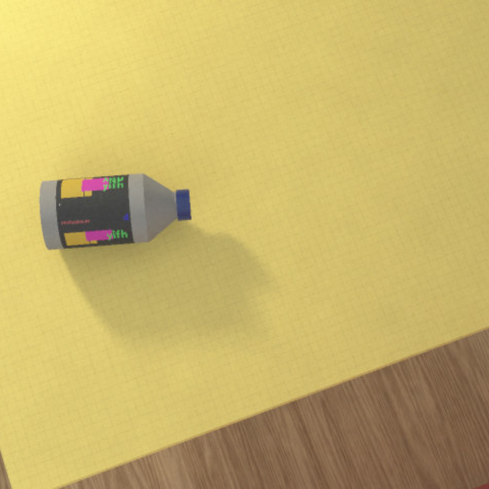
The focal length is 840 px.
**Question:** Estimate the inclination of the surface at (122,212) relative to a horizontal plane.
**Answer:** roughly 20 deg

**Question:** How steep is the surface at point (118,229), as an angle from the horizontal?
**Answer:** roughly 50 deg

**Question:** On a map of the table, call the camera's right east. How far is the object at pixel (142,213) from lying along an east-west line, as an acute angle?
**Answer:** roughly 5 deg

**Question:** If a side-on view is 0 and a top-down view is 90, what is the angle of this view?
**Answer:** roughly 77 deg

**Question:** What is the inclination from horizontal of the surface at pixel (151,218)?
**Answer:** roughly 49 deg

